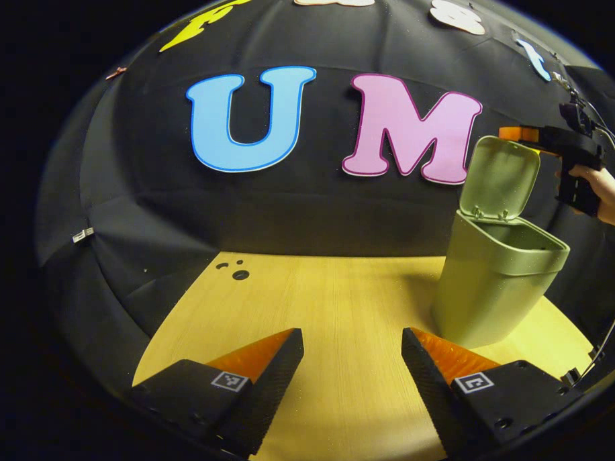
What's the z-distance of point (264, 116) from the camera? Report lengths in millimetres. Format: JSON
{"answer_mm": 422}

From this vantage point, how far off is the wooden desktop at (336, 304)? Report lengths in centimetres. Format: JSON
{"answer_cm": 49.7}

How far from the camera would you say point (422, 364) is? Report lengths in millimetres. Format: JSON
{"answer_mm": 83}

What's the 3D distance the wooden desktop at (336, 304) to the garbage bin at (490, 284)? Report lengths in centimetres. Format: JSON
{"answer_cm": 35.7}

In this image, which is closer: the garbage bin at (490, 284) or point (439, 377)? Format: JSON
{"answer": "point (439, 377)"}

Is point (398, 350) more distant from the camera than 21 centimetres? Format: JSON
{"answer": true}

